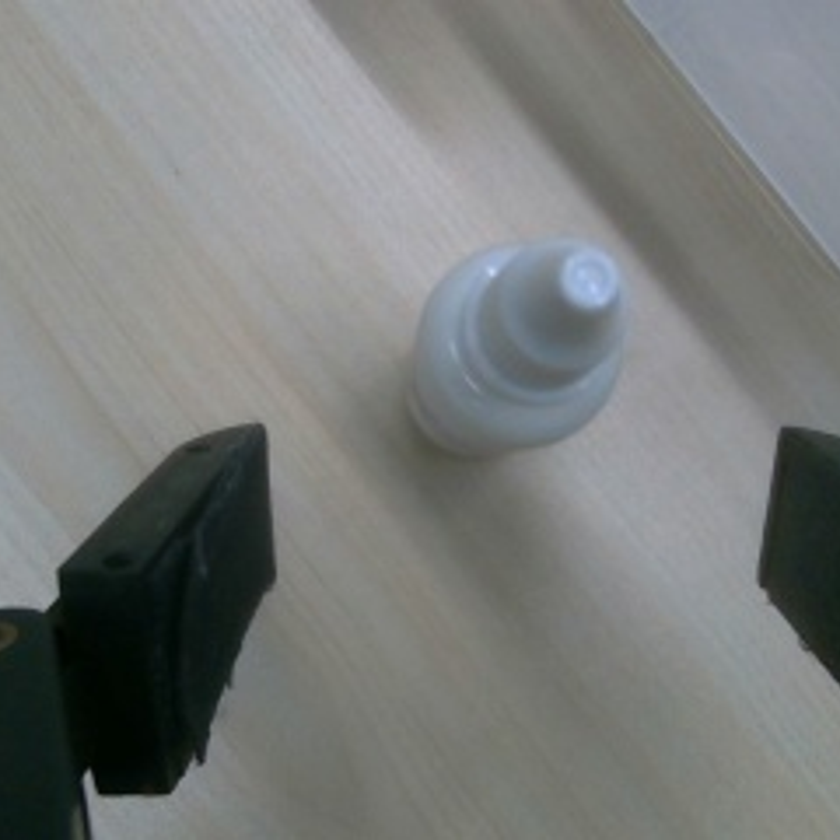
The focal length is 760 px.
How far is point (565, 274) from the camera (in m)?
0.097
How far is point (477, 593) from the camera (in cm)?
15.9
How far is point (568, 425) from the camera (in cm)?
11.6
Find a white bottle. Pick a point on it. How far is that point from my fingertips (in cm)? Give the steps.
Where the fingertips would meet: at (506, 463), depth ≈ 11.2 cm
White bottle: at (516, 362), depth ≈ 10.7 cm
Forward = object depth − fingertip depth = 10.7 − 11.2 = -0.5 cm
Right of the fingertips ≈ 0.1 cm
Down from the fingertips ≈ -1.5 cm
Total distance = √(forward² + right² + down²) = √((-0.5)² + 0.1² + (-1.5)²) = 1.6 cm
